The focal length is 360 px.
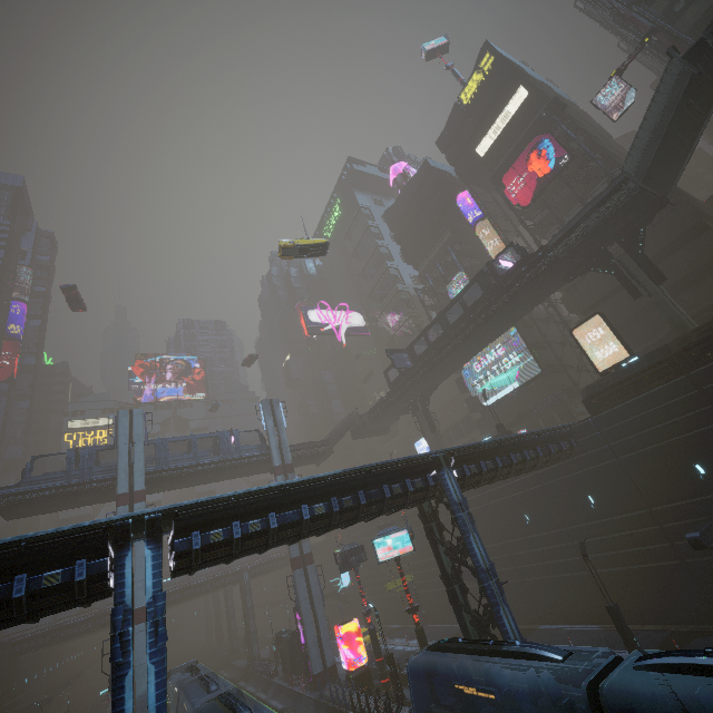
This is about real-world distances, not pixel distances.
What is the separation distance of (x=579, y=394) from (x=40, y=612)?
40.4 meters

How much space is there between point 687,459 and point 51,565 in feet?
96.5

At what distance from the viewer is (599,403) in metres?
24.2

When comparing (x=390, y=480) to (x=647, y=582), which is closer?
(x=390, y=480)

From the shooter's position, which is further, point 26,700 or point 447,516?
point 26,700

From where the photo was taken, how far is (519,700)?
401 inches

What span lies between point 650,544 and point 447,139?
50.2 meters

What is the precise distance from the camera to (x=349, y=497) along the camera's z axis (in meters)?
15.5

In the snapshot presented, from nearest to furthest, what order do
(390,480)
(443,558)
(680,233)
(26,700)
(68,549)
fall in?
(68,549) < (390,480) < (443,558) < (680,233) < (26,700)

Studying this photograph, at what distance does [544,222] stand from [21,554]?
43.6 metres

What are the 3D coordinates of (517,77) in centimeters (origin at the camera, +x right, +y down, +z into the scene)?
(1822, -3158, 4034)

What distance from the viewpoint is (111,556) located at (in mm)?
12555

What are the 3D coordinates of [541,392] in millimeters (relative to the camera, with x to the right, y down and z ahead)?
(19951, 3894, 38344)

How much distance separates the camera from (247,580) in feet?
178

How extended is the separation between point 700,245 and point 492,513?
2684 centimetres

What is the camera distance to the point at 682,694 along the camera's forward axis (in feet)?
48.8

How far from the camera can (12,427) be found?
79750 millimetres

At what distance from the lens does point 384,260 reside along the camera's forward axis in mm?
70875

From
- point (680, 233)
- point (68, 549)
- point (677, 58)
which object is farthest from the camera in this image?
point (680, 233)

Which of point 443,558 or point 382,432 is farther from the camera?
point 382,432

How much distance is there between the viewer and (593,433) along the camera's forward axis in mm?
24266

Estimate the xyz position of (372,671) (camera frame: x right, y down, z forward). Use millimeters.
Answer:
(1295, 25229, 28578)

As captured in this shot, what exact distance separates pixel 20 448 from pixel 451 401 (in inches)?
3681
